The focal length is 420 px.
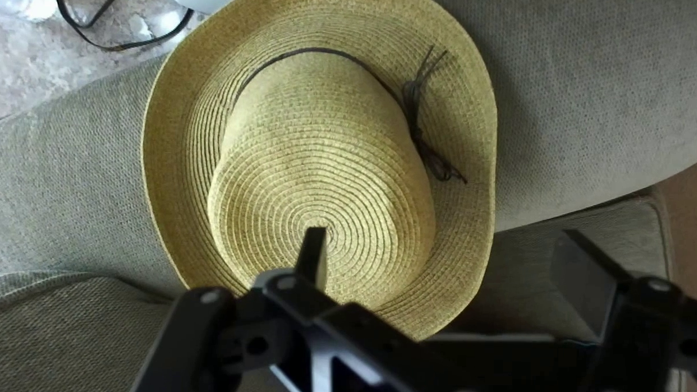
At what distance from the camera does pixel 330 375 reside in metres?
0.10

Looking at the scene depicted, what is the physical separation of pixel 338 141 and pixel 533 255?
17.77 inches

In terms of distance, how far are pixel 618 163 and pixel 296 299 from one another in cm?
36.6

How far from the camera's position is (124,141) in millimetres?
380

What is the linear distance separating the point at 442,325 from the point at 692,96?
0.890 ft

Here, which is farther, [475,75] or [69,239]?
[69,239]

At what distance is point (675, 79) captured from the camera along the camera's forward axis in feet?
1.07

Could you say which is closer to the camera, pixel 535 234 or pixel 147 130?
pixel 147 130

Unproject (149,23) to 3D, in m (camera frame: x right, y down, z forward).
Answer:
(-0.231, -0.201, 0.498)

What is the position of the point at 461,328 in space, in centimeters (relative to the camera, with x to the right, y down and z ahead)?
(17.0, 20.0, 63.1)

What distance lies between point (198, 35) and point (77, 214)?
0.671 ft

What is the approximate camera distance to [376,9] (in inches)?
13.34

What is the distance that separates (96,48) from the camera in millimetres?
513

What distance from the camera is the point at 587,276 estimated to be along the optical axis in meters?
0.13

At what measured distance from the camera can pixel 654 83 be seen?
0.33 meters

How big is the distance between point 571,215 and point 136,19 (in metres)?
0.60

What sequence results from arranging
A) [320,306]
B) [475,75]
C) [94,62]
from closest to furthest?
[320,306] → [475,75] → [94,62]

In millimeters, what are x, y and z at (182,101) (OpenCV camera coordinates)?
(-141, -80, 361)

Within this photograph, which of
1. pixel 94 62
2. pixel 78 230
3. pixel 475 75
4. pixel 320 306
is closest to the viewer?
pixel 320 306

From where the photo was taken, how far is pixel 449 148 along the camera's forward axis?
13.72 inches

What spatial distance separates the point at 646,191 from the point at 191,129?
0.56 metres

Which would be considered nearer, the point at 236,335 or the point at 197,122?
the point at 236,335

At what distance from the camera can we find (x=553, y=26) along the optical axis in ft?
1.07
